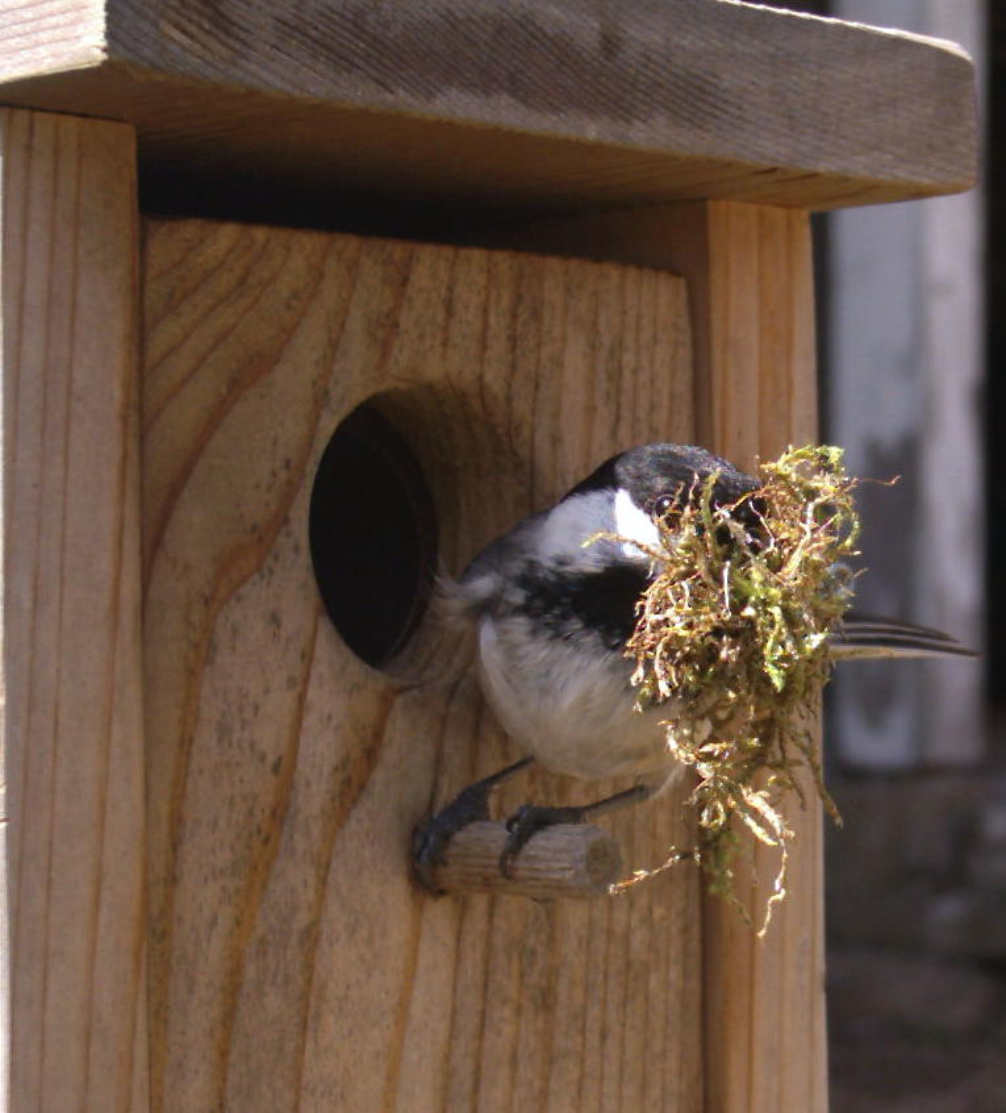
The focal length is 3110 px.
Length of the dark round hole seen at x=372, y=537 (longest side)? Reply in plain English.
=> I'd put the dark round hole seen at x=372, y=537 at 1.5 in.
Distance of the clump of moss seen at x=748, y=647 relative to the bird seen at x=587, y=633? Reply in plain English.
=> roughly 1.4 in
